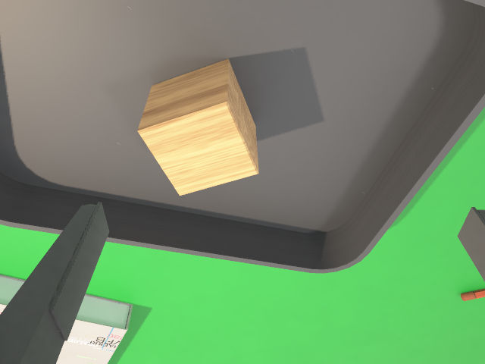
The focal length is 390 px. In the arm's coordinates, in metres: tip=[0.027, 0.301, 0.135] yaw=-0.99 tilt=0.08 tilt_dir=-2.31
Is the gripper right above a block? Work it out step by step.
Block: pixel (201, 129)
Going straight down, the gripper lands at: (257, 8)
Error right in the image ≈ -0.026 m
Error up in the image ≈ -0.040 m
Image right, in the arm's axes = (cos(yaw), sin(yaw)) = (cos(-0.99), sin(-0.99)) = (0.549, -0.836)
Image up, in the arm's axes = (-sin(yaw), cos(yaw)) = (0.836, 0.549)
Move = error right × image right + error up × image up = -0.026 × (0.549, -0.836) + (-0.040) × (0.836, 0.549) = (-0.048, 0.000) m
Goal = tip + move = (0.027, 0.301) + (-0.048, 0.000) = (-0.021, 0.301) m
Distance to move = √((-0.048)² + 0.000²) = 0.048 m
Lined up (within 0.02 m)? 0.048 ≥ 0.02, so no
